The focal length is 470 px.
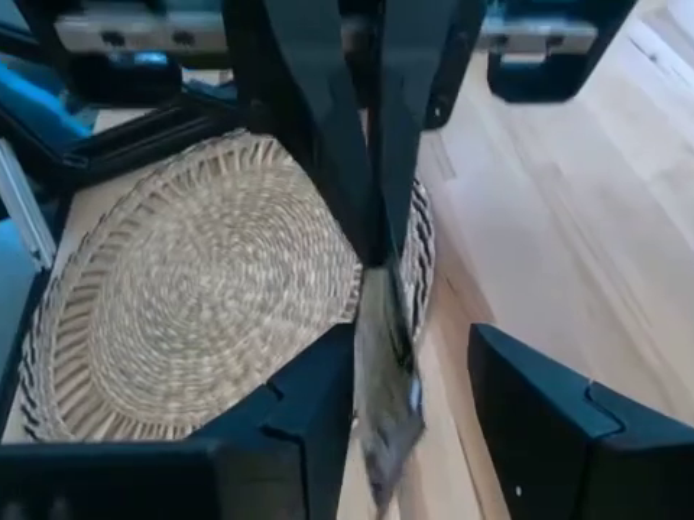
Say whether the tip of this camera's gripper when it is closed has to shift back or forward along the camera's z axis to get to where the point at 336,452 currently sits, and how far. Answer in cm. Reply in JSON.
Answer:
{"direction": "back", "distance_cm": 2.7}

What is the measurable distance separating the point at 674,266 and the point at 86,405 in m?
0.441

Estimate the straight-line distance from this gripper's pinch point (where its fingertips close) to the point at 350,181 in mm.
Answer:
42

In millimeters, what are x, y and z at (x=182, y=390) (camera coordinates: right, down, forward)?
(-122, 98, 358)

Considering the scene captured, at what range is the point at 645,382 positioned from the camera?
25.7cm

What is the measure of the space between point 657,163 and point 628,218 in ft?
0.180

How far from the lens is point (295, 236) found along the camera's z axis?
407mm

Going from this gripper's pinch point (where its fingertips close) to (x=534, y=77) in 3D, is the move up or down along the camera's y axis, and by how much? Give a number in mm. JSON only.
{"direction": "up", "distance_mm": 90}

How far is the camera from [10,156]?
1.675 ft

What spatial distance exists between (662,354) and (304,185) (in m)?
0.311

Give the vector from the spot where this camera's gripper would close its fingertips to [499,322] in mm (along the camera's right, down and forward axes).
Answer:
(84, 23, 199)

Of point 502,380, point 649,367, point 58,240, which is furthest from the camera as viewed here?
point 58,240

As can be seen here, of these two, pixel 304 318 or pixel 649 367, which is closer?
pixel 649 367

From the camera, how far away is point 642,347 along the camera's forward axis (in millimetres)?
267

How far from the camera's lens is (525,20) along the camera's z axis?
0.509 feet

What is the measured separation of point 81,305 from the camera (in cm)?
45.1

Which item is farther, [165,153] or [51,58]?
[165,153]

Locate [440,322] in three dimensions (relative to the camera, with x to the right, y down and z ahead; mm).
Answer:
(65, 43, 321)

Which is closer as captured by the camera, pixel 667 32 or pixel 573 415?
pixel 573 415

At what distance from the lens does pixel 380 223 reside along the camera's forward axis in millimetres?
114

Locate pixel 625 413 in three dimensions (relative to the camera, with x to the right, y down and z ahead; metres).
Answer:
(0.039, 0.022, 0.063)

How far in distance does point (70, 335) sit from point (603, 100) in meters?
0.508

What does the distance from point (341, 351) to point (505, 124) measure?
36.9cm

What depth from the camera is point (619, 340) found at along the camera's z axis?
274 mm

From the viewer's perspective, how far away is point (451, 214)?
369 millimetres

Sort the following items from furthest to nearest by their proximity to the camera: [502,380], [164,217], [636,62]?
[164,217] → [636,62] → [502,380]
